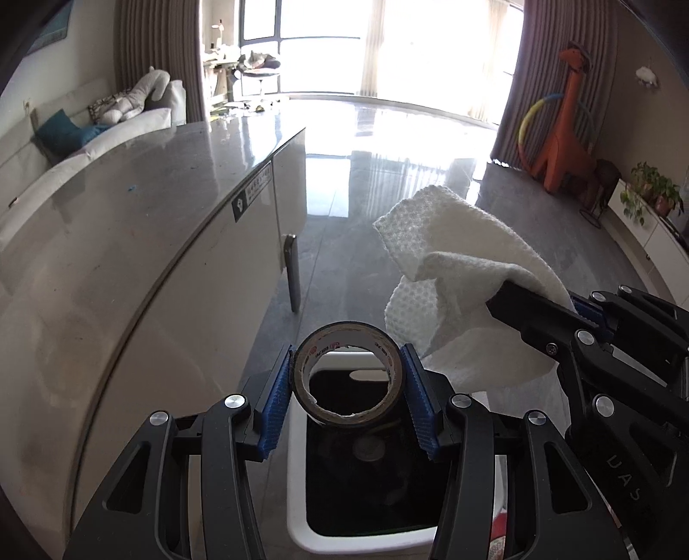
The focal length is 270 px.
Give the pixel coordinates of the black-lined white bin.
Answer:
[297,496]

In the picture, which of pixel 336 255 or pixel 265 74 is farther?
pixel 265 74

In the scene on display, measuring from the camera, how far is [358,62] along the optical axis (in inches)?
97.53

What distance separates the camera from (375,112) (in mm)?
2456

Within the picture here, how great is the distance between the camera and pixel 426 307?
136mm

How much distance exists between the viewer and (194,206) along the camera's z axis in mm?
218

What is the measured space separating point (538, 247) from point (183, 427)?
123.5cm

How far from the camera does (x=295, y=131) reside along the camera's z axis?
1.281 feet

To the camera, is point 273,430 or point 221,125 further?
point 221,125

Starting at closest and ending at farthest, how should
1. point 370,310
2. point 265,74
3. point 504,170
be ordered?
point 370,310, point 504,170, point 265,74

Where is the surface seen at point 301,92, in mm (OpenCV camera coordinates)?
(-588, -2665, 2837)

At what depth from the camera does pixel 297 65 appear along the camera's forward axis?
254.9 cm

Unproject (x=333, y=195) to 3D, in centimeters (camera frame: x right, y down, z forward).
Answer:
(-4.7, -37.8, 102.9)

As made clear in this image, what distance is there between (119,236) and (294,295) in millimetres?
403

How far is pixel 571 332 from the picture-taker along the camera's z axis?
0.261 ft

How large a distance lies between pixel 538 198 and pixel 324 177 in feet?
4.45

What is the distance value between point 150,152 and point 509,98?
2.03 m

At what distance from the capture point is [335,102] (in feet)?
9.17

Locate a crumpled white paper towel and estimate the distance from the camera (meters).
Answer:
[448,276], 0.112 meters

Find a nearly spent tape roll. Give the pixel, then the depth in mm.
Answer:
[349, 374], 254 mm
